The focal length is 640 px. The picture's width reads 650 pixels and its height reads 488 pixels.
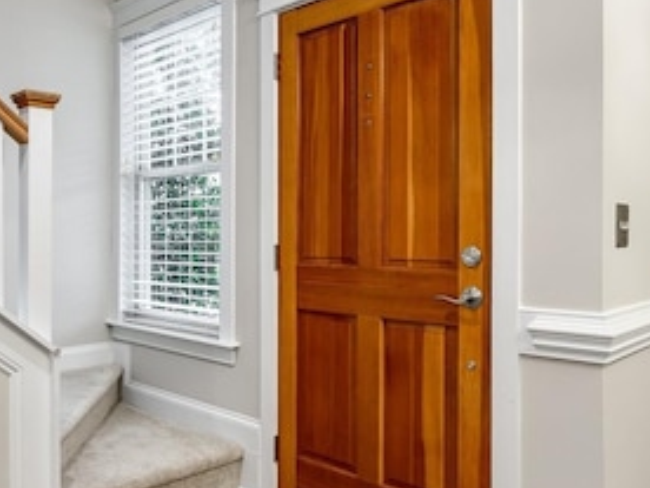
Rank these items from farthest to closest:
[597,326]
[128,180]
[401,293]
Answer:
[128,180], [401,293], [597,326]

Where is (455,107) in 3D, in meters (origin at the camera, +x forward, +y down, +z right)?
(2.33, -0.48, 0.44)

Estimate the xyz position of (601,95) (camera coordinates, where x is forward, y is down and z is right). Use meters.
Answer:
(2.06, -0.45, 0.81)

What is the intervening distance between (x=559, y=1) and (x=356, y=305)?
4.18 feet

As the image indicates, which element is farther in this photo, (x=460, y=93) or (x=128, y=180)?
(x=128, y=180)

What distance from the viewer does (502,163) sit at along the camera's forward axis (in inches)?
87.3

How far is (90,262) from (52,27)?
1.38 m

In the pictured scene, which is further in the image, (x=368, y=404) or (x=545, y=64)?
(x=368, y=404)

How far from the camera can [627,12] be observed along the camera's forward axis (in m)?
2.22

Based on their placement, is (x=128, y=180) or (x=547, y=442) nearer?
(x=547, y=442)

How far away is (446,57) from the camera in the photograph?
2351 millimetres

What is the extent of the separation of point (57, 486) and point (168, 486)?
0.55 m

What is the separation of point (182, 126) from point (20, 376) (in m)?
1.67

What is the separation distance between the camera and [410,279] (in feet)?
8.06

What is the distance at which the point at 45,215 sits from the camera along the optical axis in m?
2.27

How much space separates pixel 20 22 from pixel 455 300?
2760mm

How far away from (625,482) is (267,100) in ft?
6.44

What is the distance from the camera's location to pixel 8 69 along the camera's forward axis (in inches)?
130

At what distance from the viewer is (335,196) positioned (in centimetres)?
269

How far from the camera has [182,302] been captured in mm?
3428

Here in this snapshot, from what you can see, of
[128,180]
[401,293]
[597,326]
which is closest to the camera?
[597,326]

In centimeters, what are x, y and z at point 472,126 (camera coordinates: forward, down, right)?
(228, -40, 48)

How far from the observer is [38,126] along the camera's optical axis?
2215 millimetres
